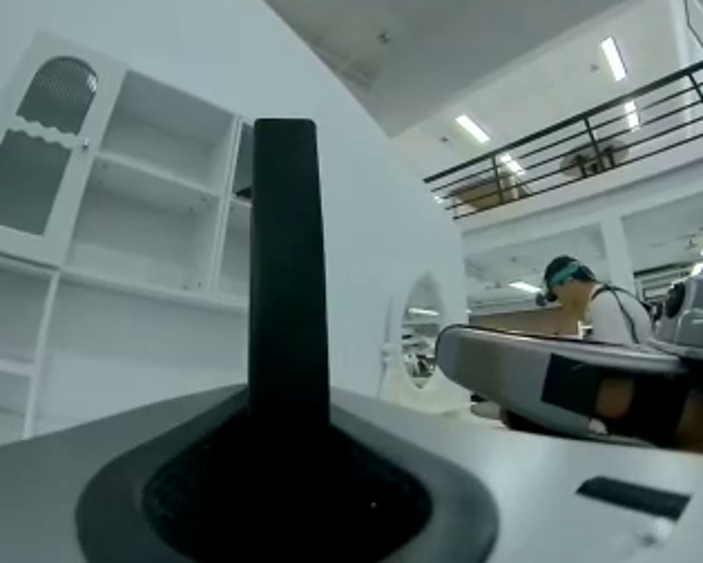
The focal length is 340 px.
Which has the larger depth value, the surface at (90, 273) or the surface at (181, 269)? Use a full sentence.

Of the pair the surface at (90, 273) and the surface at (181, 269), the one farther out is the surface at (181, 269).

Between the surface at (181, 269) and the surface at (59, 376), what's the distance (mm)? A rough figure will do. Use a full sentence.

The distance separating the surface at (181, 269) and the surface at (59, 376) is roughly 519 millimetres.

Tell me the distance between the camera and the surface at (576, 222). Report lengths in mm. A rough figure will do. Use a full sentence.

The distance between the lens and the surface at (576, 222) is 3734 millimetres.

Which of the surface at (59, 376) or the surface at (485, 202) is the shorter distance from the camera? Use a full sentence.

For the surface at (59, 376) versus the surface at (485, 202), closer to the camera is the surface at (59, 376).

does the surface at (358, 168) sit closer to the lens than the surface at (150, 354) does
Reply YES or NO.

NO.

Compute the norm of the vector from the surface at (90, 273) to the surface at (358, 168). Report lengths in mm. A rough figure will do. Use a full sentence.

The segment joining the surface at (90, 273) and the surface at (358, 168) has a length of 1505 millimetres.

